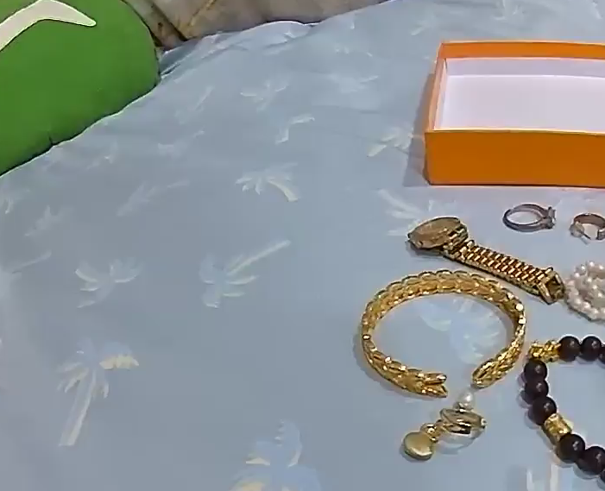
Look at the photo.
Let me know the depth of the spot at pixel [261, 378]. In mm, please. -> About 186 millimeters
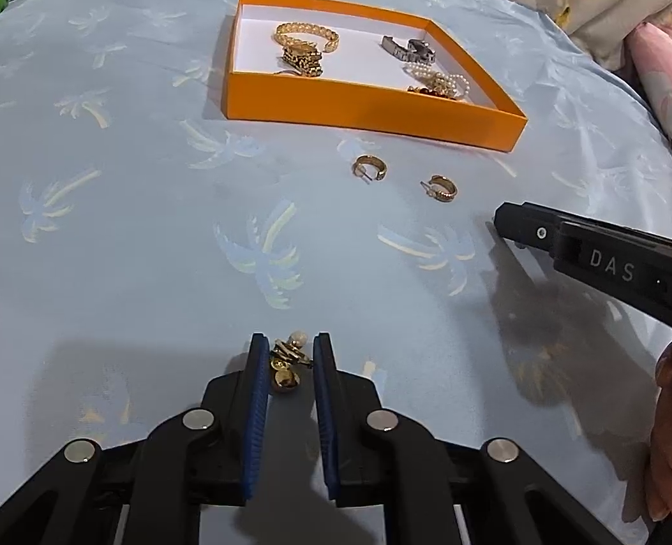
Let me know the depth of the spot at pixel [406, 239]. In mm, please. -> About 183 millimeters
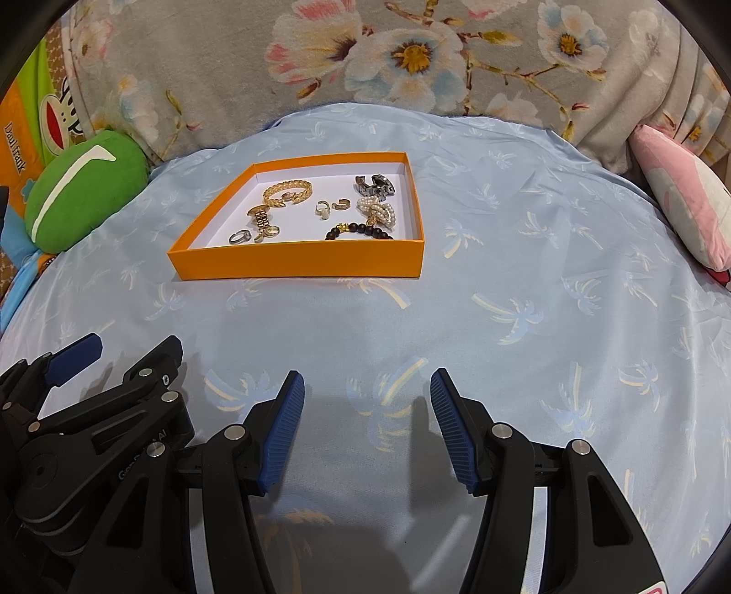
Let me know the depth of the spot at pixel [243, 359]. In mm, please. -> About 156 millimeters
